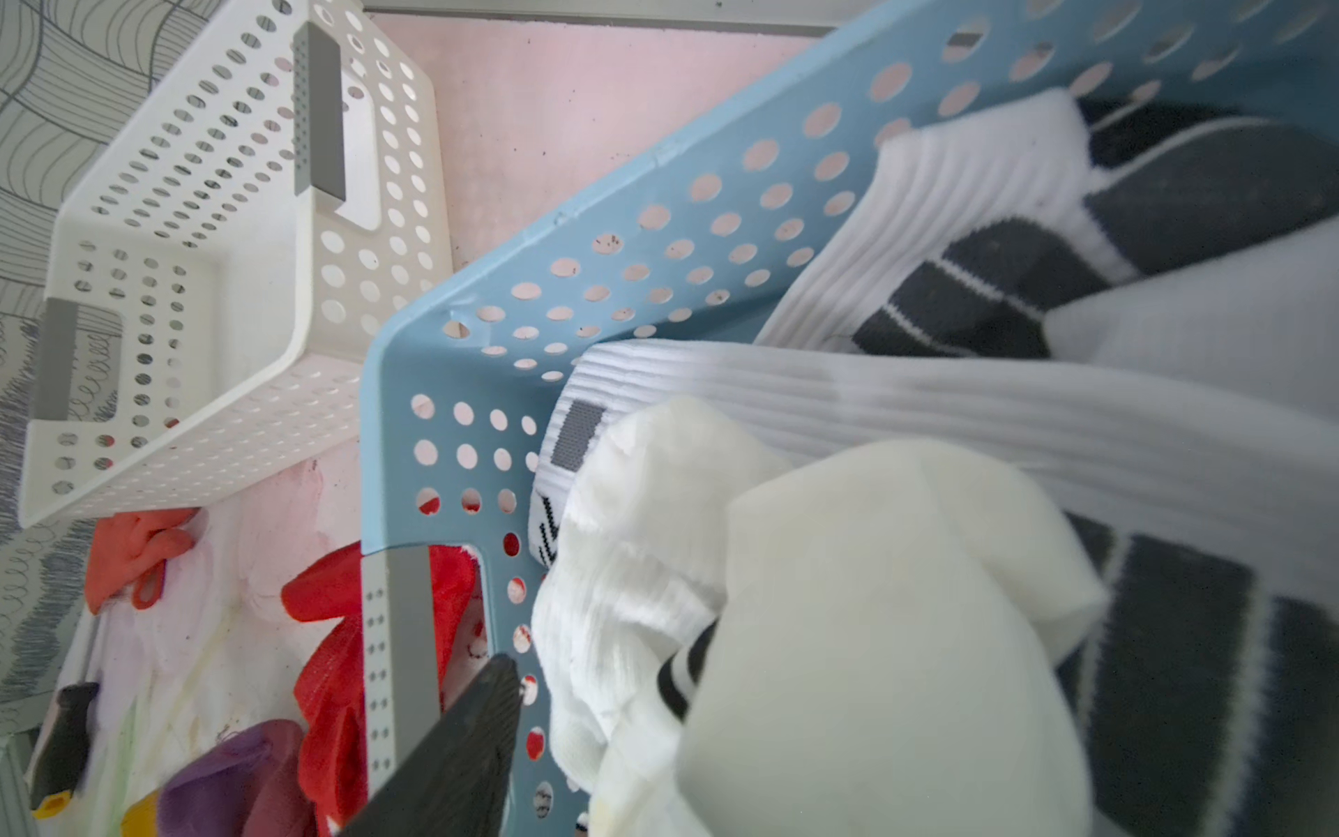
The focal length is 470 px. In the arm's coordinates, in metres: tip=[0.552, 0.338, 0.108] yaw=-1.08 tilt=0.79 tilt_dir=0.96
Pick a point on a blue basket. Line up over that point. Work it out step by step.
Blue basket: pixel (485, 344)
Spot straight below the gripper: (677, 668)
Error right in the picture: about -0.075 m
Error up in the picture: about 0.083 m
Picture right, in the arm's axes = (cos(yaw), sin(yaw)) = (cos(-1.08), sin(-1.08)) = (0.471, -0.882)
Picture up, in the arm's axes = (-sin(yaw), cos(yaw)) = (0.882, 0.471)
Move = error right * picture right + error up * picture up = -0.075 * (0.471, -0.882) + 0.083 * (0.882, 0.471) = (0.038, 0.105) m
Goal = tip + move = (0.552, 0.338) + (0.038, 0.105) = (0.590, 0.443) m
Distance to move = sqrt(0.038^2 + 0.105^2) = 0.112 m
Lined up before moving (within 0.02 m)? 0.112 >= 0.02, so no
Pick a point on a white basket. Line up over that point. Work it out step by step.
White basket: pixel (253, 280)
Spot straight below the gripper: (677, 668)
Error right in the picture: about -0.377 m
Error up in the picture: about 0.194 m
Picture right, in the arm's axes = (cos(yaw), sin(yaw)) = (cos(-1.08), sin(-1.08)) = (0.471, -0.882)
Picture up, in the arm's axes = (-sin(yaw), cos(yaw)) = (0.882, 0.471)
Move = error right * picture right + error up * picture up = -0.377 * (0.471, -0.882) + 0.194 * (0.882, 0.471) = (-0.006, 0.424) m
Goal = tip + move = (0.552, 0.338) + (-0.006, 0.424) = (0.546, 0.762) m
Distance to move = sqrt((-0.006)^2 + 0.424^2) = 0.424 m
Lined up before moving (within 0.02 m)? 0.424 >= 0.02, so no
